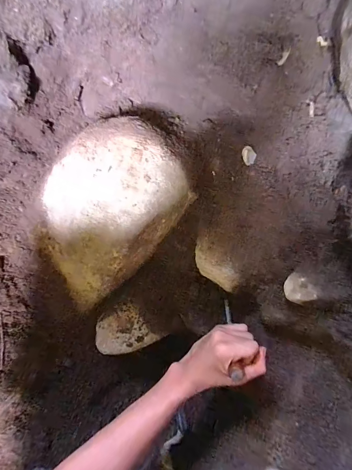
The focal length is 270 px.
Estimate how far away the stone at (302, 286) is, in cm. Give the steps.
Endpoints: (283, 290), (317, 290)
Real size ≈ 5.0 cm
Size in the image = 317 − 283 = 34 px
Depth = focal length × real size / size in the image = 270 × 5.0 / 34 = 39.7 cm
